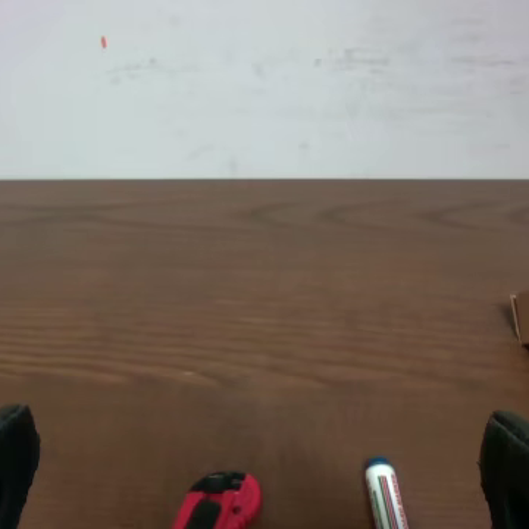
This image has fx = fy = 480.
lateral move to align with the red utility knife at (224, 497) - 1.6 cm to the left
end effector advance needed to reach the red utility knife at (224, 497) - 9.6 cm
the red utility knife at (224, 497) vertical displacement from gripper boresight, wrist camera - 14.3 cm down
